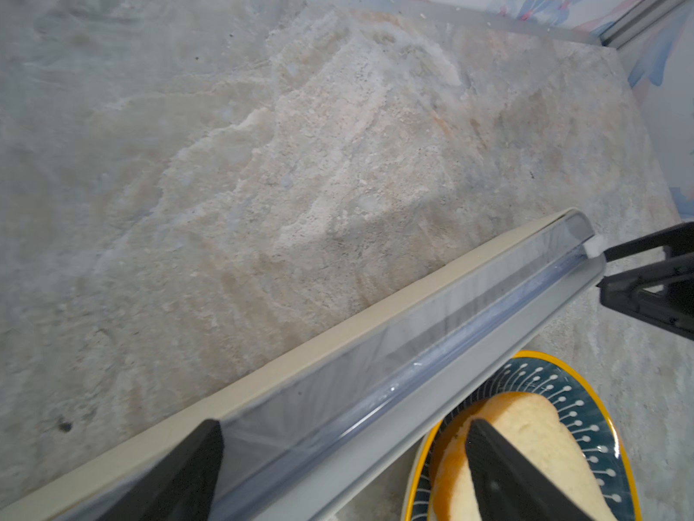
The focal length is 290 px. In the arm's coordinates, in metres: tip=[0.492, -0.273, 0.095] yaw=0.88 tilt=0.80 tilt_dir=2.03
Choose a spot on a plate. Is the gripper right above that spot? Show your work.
Plate: pixel (533, 371)
Going straight down, the gripper lands at: (328, 417)
Gap right in the picture ≈ 0.164 m
Gap up in the picture ≈ 0.007 m
Picture right, in the arm's axes = (cos(yaw), sin(yaw)) = (cos(0.88), sin(0.88)) = (0.637, 0.771)
Picture up, in the arm's axes = (-sin(yaw), cos(yaw)) = (-0.771, 0.637)
Move = gap right * picture right + gap up * picture up = 0.164 * (0.637, 0.771) + 0.007 * (-0.771, 0.637) = (0.099, 0.131) m
Goal = tip + move = (0.492, -0.273) + (0.099, 0.131) = (0.591, -0.142) m
Length of the move = sqrt(0.099^2 + 0.131^2) = 0.164 m
Lined up (within 0.02 m)? 0.164 >= 0.02, so no
